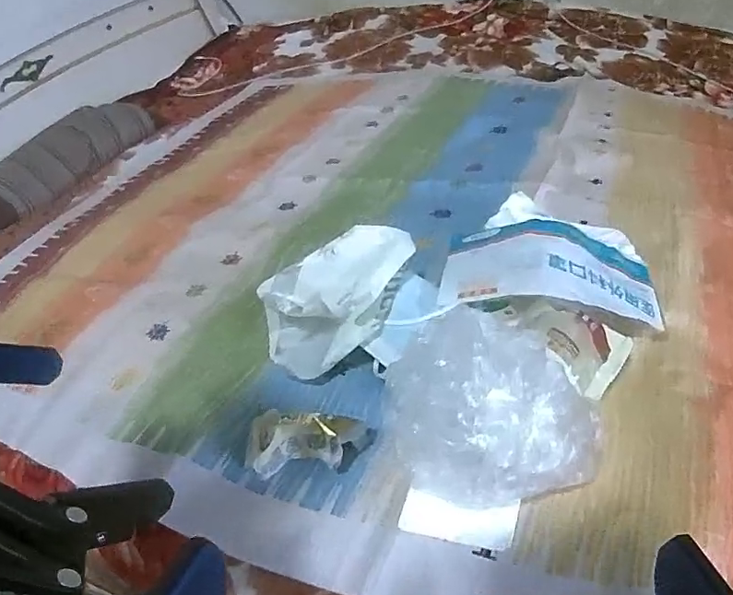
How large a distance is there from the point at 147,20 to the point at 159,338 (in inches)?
46.73

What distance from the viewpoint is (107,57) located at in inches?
47.50

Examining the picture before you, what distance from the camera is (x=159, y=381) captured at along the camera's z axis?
17.26 inches

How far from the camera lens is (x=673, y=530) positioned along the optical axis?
0.832ft

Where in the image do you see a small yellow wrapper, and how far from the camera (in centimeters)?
[300, 438], 33.8 centimeters

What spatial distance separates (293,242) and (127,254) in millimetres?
213

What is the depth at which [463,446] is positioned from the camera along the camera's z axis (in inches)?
9.89

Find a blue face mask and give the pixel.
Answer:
[411, 313]

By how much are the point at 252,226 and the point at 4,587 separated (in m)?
0.530

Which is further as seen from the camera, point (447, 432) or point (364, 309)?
point (364, 309)

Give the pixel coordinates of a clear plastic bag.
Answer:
(492,414)

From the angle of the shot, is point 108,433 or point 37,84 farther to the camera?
point 37,84

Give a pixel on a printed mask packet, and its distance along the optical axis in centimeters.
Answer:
(558, 269), 36.3 centimeters

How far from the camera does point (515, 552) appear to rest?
0.270 meters

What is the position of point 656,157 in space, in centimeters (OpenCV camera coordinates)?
(35.1, -18.8, 62.6)

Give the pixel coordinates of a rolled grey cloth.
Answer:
(69, 152)

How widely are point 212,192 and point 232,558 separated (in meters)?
0.525

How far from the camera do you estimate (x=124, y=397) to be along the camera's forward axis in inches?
16.94

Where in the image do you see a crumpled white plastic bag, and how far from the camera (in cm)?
(336, 295), 39.1 cm

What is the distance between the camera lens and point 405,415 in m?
0.279

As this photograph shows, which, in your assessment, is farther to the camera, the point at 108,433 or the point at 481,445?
the point at 108,433

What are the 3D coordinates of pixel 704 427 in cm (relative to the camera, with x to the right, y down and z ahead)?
(21.6, 7.8, 30.9)

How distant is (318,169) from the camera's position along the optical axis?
71.5cm
